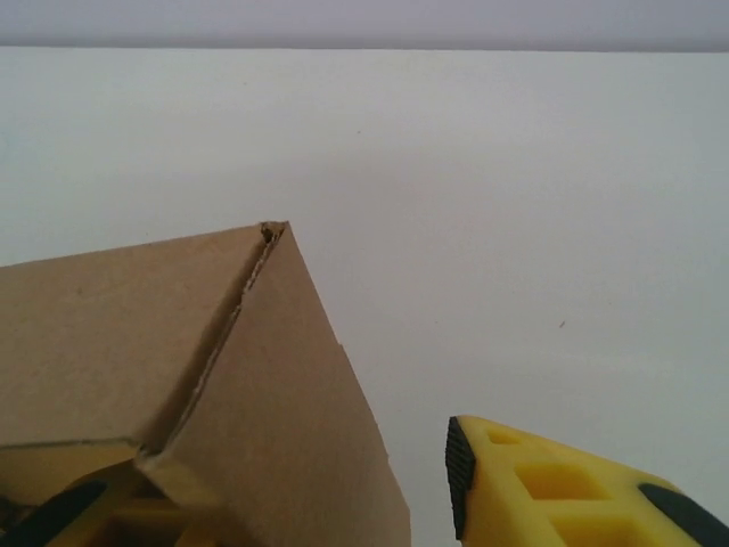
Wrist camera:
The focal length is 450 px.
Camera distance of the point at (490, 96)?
Its depth is about 0.390 m.

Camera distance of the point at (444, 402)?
Its depth is about 0.277 m.

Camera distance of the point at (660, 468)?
Its depth is about 0.250 m.

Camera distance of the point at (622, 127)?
Its depth is about 0.361 m.

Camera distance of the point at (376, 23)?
Its depth is about 0.421 m.

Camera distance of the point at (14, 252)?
Its depth is about 0.361 m.

